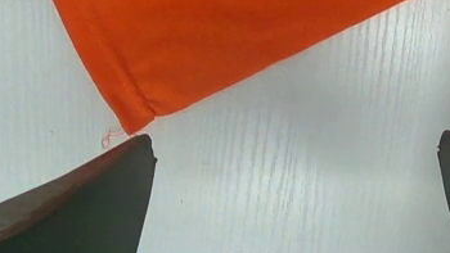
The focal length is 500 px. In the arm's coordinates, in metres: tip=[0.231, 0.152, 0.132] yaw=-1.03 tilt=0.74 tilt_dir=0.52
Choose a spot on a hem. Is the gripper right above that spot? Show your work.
Hem: pixel (79, 14)
Spot straight below the gripper: (292, 89)
Offset right in the picture ~ -0.110 m
Offset up in the picture ~ 0.039 m
Picture right, in the arm's axes = (cos(yaw), sin(yaw)) = (cos(-1.03), sin(-1.03)) = (0.515, -0.857)
Picture up, in the arm's axes = (-sin(yaw), cos(yaw)) = (0.857, 0.515)
Move = offset right * picture right + offset up * picture up = -0.110 * (0.515, -0.857) + 0.039 * (0.857, 0.515) = (-0.023, 0.114) m
Goal = tip + move = (0.231, 0.152) + (-0.023, 0.114) = (0.208, 0.266) m
Distance to move = sqrt((-0.023)**2 + 0.114**2) = 0.116 m
Lined up (within 0.02 m)? 0.116 >= 0.02, so no
